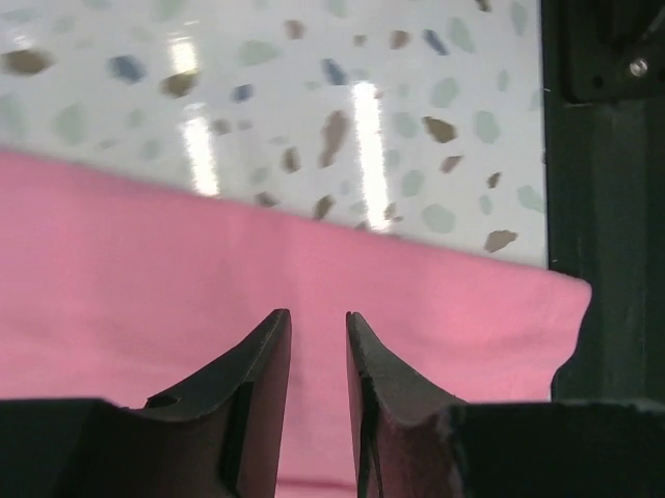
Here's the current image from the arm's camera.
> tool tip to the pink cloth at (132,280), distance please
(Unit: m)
0.121
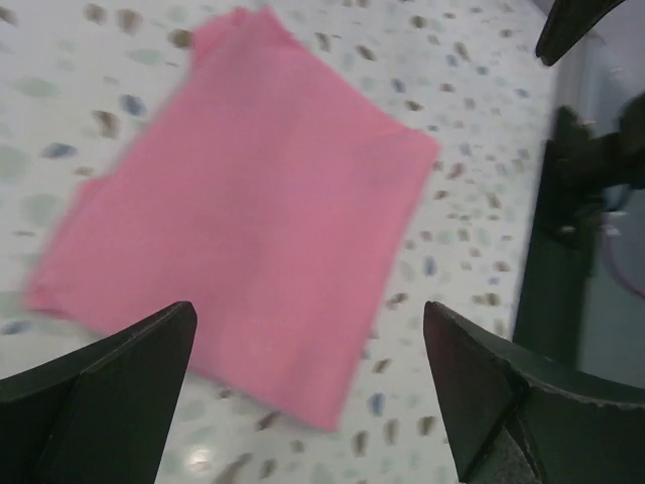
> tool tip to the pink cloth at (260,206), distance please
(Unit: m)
0.168
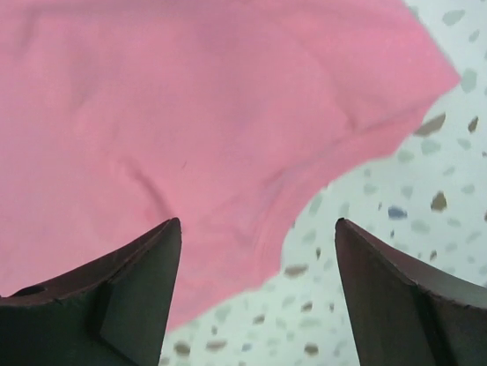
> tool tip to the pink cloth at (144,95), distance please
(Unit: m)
0.139
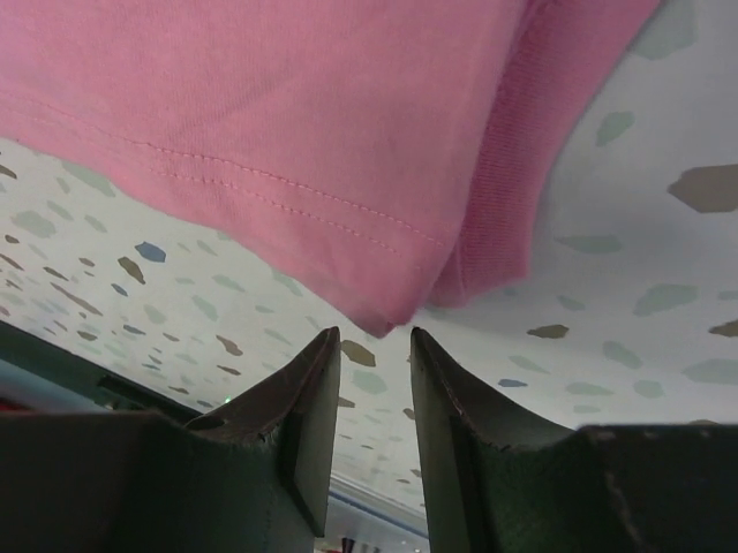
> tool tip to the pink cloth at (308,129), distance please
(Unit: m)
0.072
